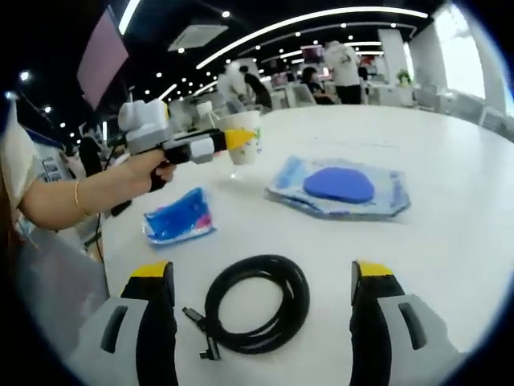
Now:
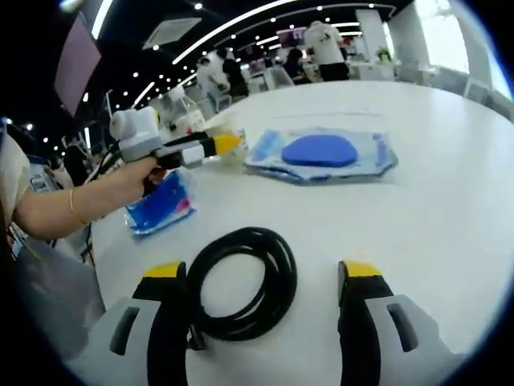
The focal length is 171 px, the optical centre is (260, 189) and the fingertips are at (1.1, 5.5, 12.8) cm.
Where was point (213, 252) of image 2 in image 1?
[233, 273]
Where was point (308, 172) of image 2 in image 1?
[328, 206]
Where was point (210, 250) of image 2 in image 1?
[230, 272]
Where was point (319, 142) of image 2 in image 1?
[340, 176]
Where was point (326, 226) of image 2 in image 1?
[339, 260]
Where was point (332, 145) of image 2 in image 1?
[352, 180]
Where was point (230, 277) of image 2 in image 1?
[248, 299]
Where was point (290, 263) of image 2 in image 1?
[304, 289]
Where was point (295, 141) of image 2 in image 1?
[318, 173]
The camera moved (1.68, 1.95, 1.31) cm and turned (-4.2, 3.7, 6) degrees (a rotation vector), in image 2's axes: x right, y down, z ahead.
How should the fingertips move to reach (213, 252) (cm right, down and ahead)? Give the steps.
Same point in image 1: (233, 273)
Lens distortion: too large to triangulate
Depth: about 15.6 cm
Right of the camera: about -4.7 cm
Down from the camera: about 6.1 cm
From the fingertips = (right, down, depth) - fingertips = (-4.7, 6.1, 15.6) - (1.1, 5.5, 12.8) = (-5.8, 0.6, 2.8) cm
Would closing now pinch that exact spot? no
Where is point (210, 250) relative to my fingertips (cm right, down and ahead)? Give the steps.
Same point in image 1: (230, 272)
Lens distortion: too large to triangulate
Depth: about 15.8 cm
Right of the camera: about -5.1 cm
Down from the camera: about 6.1 cm
From the fingertips = (right, down, depth) - fingertips = (-5.1, 6.1, 15.8) - (1.1, 5.5, 12.8) = (-6.2, 0.6, 3.0) cm
Would closing now pinch that exact spot? no
